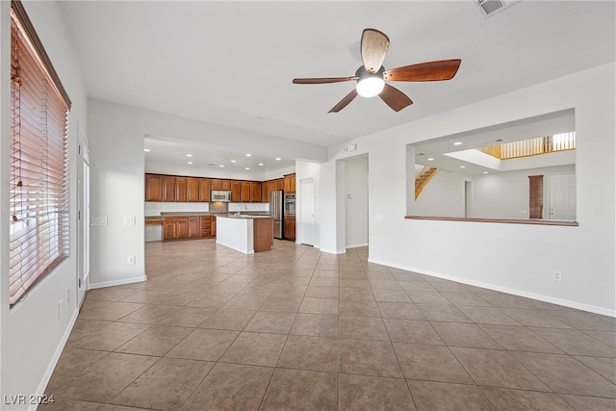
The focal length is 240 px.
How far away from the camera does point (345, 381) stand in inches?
65.0

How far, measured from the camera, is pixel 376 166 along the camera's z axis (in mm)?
5000

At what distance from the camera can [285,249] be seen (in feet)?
21.8

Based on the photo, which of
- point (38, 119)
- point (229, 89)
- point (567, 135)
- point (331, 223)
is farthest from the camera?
point (567, 135)

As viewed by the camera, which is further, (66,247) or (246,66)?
(246,66)

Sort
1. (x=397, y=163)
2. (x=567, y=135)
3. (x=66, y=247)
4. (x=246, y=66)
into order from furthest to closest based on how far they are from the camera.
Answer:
(x=567, y=135) → (x=397, y=163) → (x=246, y=66) → (x=66, y=247)

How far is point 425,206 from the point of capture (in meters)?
8.91

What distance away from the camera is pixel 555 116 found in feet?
10.3

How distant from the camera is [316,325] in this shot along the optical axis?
2418 millimetres

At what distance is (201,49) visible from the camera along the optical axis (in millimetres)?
2410

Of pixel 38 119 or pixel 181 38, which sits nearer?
pixel 38 119

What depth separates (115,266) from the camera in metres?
3.60

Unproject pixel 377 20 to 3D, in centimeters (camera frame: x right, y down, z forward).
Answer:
(59, -156, 203)

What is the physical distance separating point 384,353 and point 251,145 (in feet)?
13.9

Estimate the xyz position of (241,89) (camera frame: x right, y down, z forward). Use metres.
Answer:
(-0.89, -1.55, 3.20)

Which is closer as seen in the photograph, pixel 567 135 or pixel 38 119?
pixel 38 119

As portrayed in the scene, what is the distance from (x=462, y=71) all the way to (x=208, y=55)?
9.36 ft

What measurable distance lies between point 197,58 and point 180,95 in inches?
41.2

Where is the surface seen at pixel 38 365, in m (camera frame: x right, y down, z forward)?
(-1.68, 1.00, 1.50)

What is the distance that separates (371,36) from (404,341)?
2.51m

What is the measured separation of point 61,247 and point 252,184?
8.32 metres

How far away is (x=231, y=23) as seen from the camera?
2068 mm

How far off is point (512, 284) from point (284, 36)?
4171 mm
